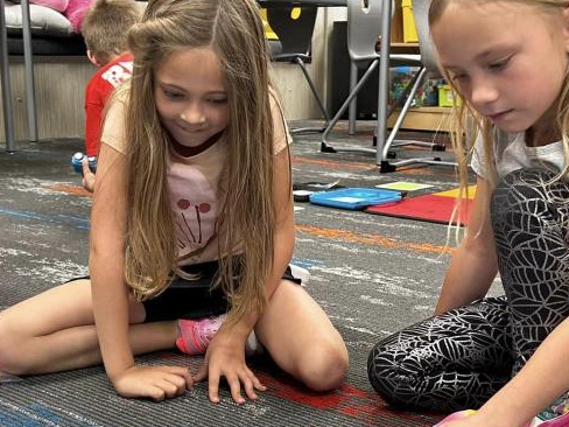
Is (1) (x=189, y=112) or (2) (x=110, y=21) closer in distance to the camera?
(1) (x=189, y=112)

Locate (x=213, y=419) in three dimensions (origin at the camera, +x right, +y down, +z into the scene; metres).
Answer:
(-0.09, 0.27, 1.08)

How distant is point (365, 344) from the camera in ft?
4.52

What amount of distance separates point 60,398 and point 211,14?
0.55 meters

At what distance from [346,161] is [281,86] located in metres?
1.94

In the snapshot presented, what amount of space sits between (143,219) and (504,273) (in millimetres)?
484

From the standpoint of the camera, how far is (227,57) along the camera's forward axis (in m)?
1.05

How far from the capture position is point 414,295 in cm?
167

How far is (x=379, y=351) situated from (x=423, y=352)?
0.20 ft

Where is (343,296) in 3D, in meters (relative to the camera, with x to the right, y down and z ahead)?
(0.12, 0.16, 1.66)

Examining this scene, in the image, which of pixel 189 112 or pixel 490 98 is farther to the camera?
pixel 189 112

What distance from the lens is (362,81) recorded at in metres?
4.16

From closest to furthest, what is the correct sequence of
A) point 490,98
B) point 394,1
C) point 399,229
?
point 490,98 < point 399,229 < point 394,1

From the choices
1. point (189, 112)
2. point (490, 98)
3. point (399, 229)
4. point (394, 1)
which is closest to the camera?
point (490, 98)

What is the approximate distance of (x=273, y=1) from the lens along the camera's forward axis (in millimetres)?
3974

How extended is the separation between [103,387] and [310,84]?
12.3 feet

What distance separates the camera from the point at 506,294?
1.01 m

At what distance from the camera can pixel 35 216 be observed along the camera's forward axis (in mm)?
2390

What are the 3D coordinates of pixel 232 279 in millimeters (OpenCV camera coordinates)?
(-76, 97, 1239)

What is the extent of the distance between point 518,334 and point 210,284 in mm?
503

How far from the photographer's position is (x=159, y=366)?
3.95 feet

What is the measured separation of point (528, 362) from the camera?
918 millimetres
